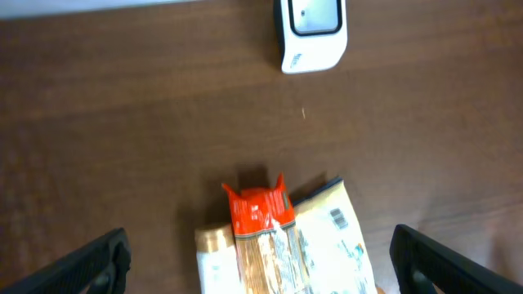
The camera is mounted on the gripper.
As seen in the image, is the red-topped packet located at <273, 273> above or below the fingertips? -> Below.
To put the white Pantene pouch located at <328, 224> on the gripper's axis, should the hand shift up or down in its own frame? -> Down.
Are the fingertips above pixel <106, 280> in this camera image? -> Yes.
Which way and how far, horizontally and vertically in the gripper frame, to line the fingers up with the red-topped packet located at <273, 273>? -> Right by 0.014 meters, down by 0.209 meters.
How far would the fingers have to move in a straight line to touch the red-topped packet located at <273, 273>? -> Approximately 0.259 meters.
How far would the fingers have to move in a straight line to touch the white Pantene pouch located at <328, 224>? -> Approximately 0.272 meters.
